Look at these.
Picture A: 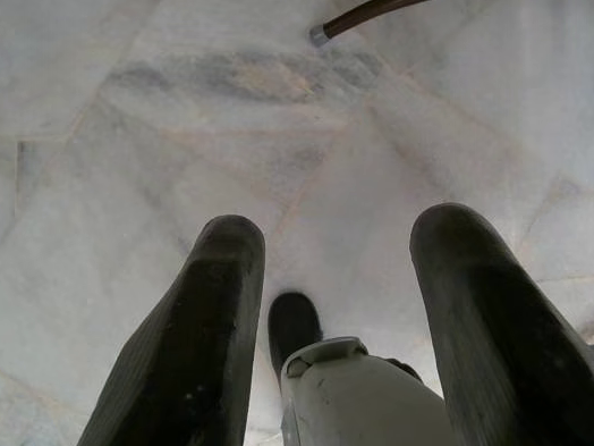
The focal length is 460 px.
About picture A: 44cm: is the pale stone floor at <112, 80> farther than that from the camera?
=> Yes.
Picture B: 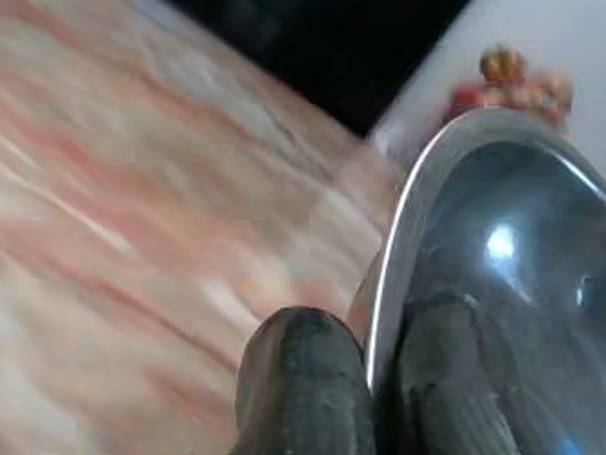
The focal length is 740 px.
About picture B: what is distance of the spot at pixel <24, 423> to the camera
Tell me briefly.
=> About 23.1cm.
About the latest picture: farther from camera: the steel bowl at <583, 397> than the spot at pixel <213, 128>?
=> No.
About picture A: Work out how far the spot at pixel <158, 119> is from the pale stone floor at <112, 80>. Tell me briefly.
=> Approximately 8.6cm.
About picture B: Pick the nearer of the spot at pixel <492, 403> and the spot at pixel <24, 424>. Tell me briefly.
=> Looks like the spot at pixel <492, 403>.
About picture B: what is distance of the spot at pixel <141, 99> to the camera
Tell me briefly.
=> Its depth is about 57.6cm.
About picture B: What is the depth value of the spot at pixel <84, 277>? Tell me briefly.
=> The camera is 32.0cm from the spot at pixel <84, 277>.
